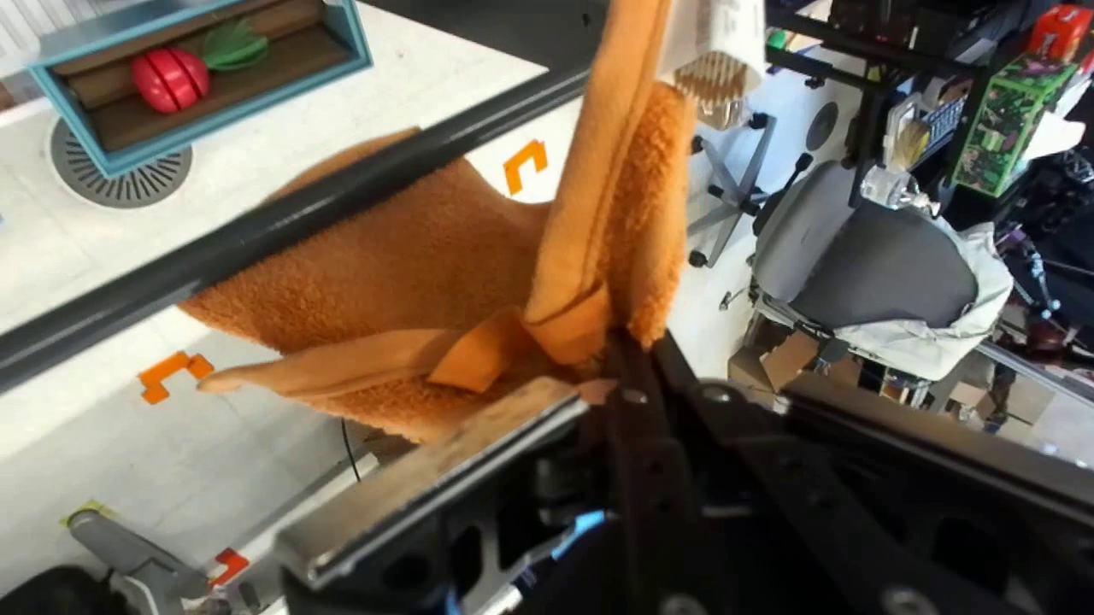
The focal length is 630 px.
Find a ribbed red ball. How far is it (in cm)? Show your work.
Position in the image: (168, 69)
Edge pixels: (140, 93), (202, 62)
Size in the image = √((202 − 140)² + (93 − 62)²) = 69 px
Physical size ≈ 5.6 cm
Distance from the camera = focal length × physical size / size in the image = 630 × 5.6 / 69 = 51.1 cm
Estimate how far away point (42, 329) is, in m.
0.251
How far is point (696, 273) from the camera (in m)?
2.563
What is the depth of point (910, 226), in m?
2.051
